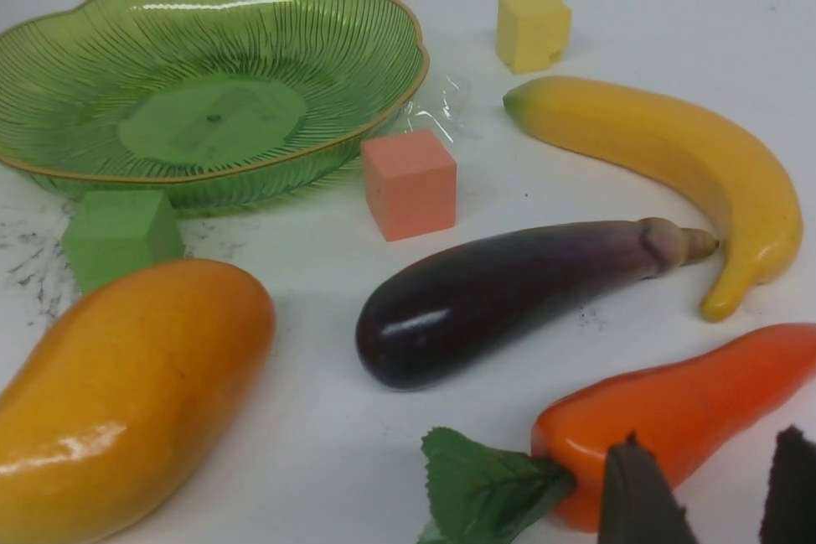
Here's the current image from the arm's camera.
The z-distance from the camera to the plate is 46 cm.
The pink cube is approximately 5 cm in width.
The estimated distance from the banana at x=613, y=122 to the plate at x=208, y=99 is 24 cm.
